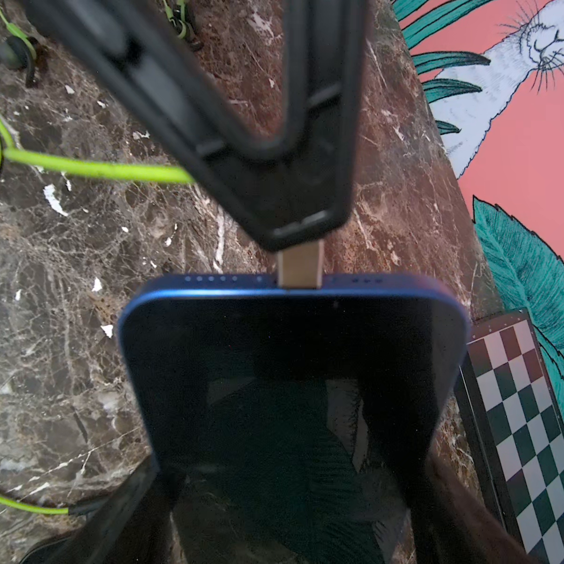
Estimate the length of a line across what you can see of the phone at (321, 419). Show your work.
Actual size: about 6.8 cm
Edges: (143, 419), (438, 419)
Apparent size = 438 - 143 = 295 px
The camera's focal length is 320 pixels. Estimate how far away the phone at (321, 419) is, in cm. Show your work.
Depth = focal length * actual size / apparent size = 320 * 6.8 / 295 = 7.4 cm
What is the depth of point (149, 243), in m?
0.226
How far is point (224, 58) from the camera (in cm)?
29.2
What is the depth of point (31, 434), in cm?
17.5
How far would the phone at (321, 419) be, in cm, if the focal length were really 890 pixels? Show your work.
Depth = focal length * actual size / apparent size = 890 * 6.8 / 295 = 20.5 cm
